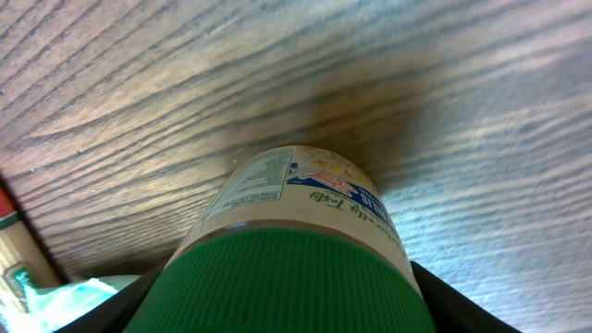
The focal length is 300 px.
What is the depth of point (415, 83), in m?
0.105
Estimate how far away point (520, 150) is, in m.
0.106
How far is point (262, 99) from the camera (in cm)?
11.7
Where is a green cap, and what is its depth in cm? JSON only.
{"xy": [264, 280], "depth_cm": 5.3}
